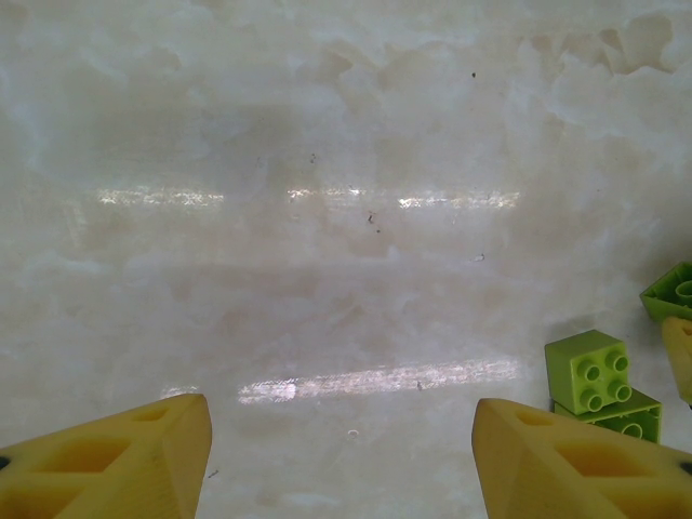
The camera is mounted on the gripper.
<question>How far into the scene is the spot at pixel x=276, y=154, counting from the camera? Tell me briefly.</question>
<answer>About 17.9 centimetres from the camera.</answer>
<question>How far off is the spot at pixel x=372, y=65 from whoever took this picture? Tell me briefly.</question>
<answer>18.1 centimetres.</answer>
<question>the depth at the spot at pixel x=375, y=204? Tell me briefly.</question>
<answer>Estimated at 19.2 centimetres.</answer>
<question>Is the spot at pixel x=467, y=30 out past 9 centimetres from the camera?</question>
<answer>Yes.</answer>
